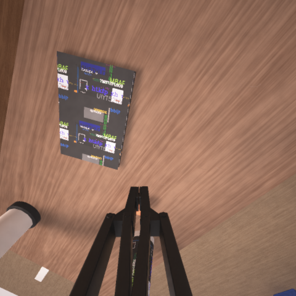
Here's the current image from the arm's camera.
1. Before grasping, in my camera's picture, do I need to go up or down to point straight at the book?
up
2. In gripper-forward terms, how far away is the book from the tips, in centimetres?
12.0 cm
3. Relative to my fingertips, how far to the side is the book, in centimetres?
left by 8.5 cm
